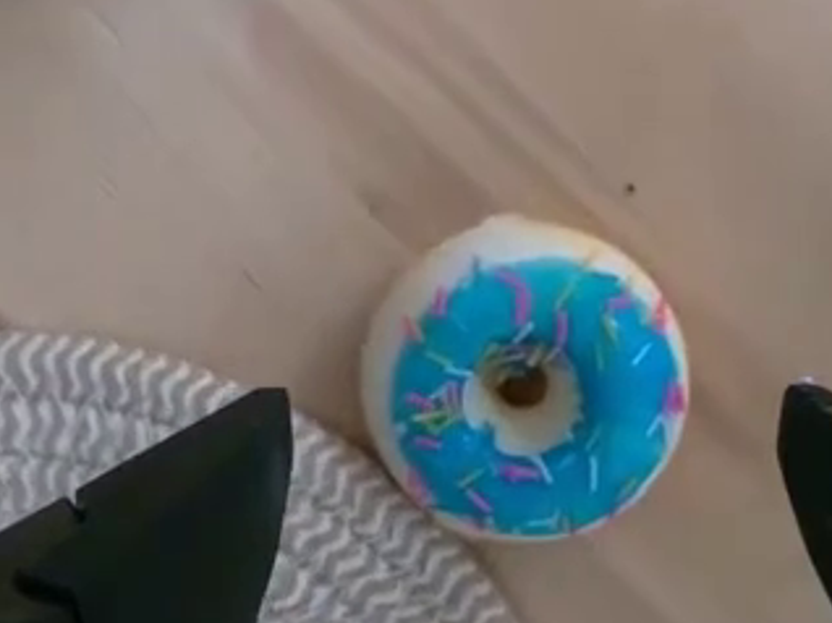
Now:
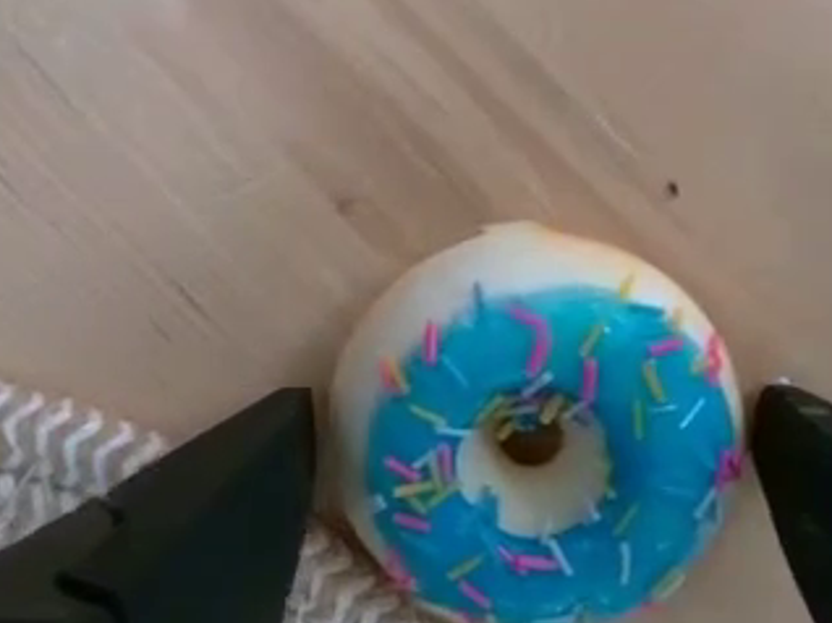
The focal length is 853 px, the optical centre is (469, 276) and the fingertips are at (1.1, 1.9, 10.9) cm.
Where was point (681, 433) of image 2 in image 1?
[634, 368]
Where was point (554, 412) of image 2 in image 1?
[538, 357]
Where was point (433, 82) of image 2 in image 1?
[442, 109]
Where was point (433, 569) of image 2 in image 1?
[445, 480]
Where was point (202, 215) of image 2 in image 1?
[264, 211]
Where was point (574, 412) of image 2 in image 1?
[552, 356]
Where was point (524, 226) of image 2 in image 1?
[512, 217]
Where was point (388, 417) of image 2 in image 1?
[409, 361]
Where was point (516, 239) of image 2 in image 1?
[506, 227]
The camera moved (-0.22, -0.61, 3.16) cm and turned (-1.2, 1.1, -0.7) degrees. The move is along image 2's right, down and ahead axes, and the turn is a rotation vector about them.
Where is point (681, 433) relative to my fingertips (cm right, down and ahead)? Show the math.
In image 1: (634, 368)
Lens distortion: small
Corrected for the turn = (634, 368) rotated by (1.2, -1.1, 0.7) degrees = (616, 352)
Disparity in y = 352 - 433 = -81 px
Pixels from centre = 352 - 276 = 76 px
Depth = (focal length * move down - pixels from centre * move ahead) / disparity = (853 * (-0.61) - 76 * 3.16) / (-81) = (-520.33 - 240.16) / (-81) = -760.49 / (-81) = 9.4 cm
Right of the camera = (x - centre x) * depth / focal length = (681 - 469) * 9.4 / 853 = 2.3 cm
Down from the camera = (y - centre y) * depth / focal length = (433 - 276) * 9.4 / 853 = 1.7 cm
Offset = (right, down, depth) - fingertips = (2.3, 1.7, 9.4) - (1.1, 1.9, 10.9) = (1.2, -0.2, -1.5) cm
Between the fingers? yes
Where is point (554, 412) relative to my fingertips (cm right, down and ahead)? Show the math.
In image 1: (538, 357)
Lens distortion: small
Corrected for the turn = (538, 357) rotated by (1.2, -1.1, 0.7) degrees = (521, 340)
Disparity in y = 340 - 412 = -72 px
Pixels from centre = 340 - 276 = 64 px
Depth = (focal length * move down - pixels from centre * move ahead) / disparity = (853 * (-0.61) - 64 * 3.16) / (-72) = (-520.33 - 202.24) / (-72) = -722.57 / (-72) = 10.0 cm
Right of the camera = (x - centre x) * depth / focal length = (554 - 469) * 10.0 / 853 = 1.0 cm
Down from the camera = (y - centre y) * depth / focal length = (412 - 276) * 10.0 / 853 = 1.6 cm
Offset = (right, down, depth) - fingertips = (1.0, 1.6, 10.0) - (1.1, 1.9, 10.9) = (-0.1, -0.3, -0.9) cm
Between the fingers? yes
